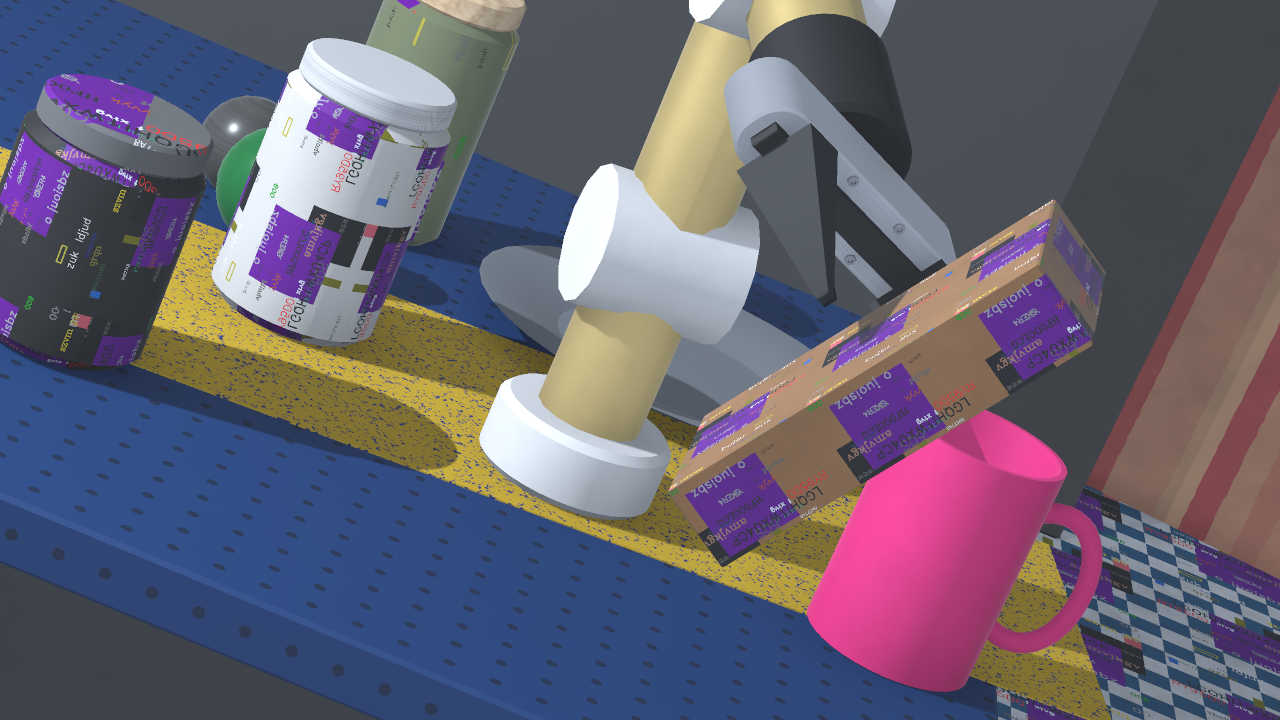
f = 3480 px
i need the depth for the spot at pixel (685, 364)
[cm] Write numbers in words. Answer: One hundred ninety-three centimetres.
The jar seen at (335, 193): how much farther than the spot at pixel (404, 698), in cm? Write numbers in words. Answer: Twenty-six centimetres.
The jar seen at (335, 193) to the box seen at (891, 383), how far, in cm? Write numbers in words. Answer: Forty-five centimetres.
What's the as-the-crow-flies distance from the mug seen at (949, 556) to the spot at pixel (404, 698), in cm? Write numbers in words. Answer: Thirty centimetres.
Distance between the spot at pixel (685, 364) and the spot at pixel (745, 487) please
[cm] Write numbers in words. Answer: Fifty-eight centimetres.
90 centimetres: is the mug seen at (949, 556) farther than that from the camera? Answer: Yes.
